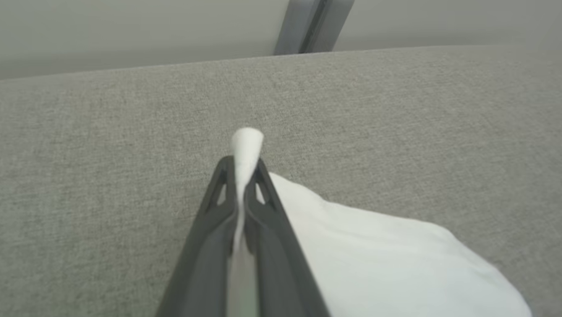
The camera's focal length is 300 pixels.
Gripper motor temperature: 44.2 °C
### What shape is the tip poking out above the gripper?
Narrow with a rounded end

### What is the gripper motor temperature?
44.2 °C

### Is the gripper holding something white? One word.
Yes

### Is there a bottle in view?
No, there isn't one

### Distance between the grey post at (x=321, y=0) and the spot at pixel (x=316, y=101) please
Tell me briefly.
Close to 372 mm.

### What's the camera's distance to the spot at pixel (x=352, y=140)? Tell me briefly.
Roughly 173 mm from the viewpoint.

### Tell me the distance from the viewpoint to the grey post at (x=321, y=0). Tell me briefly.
Maybe 482 mm.

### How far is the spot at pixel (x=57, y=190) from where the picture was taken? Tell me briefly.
Looks like 123 mm.

